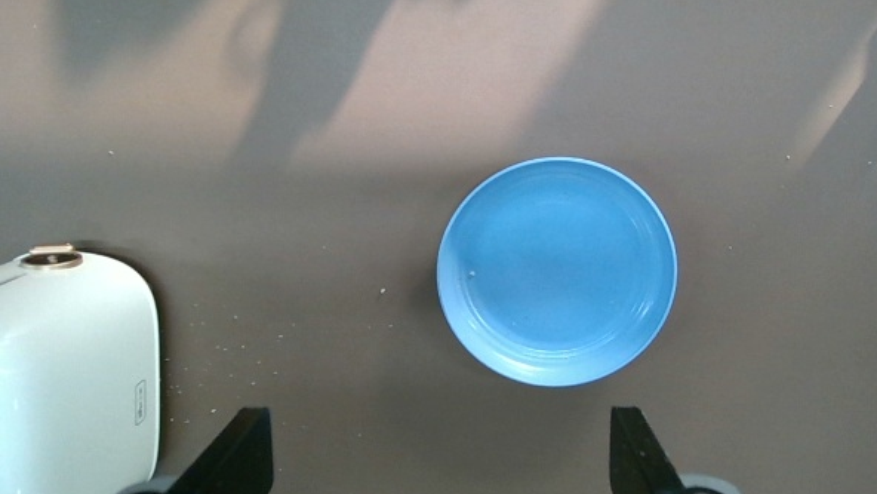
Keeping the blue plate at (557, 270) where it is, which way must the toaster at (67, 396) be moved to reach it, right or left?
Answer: Right
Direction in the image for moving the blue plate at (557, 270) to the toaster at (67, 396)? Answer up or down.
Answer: Down
